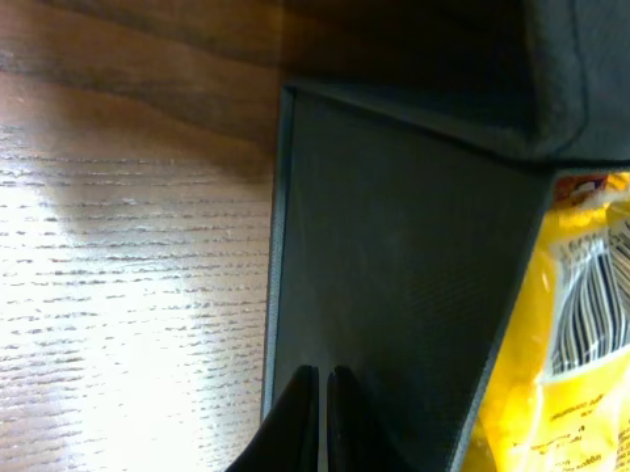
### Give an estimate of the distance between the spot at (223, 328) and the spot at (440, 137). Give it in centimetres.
Best guess: 9.8 cm.

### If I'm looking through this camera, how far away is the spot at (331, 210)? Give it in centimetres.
Roughly 10.0 cm from the viewpoint.

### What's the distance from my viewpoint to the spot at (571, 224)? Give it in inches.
3.4 in.

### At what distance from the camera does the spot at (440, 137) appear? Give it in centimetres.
It's about 6.4 cm away.

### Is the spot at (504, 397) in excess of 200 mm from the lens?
No

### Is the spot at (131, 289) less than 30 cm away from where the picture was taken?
Yes

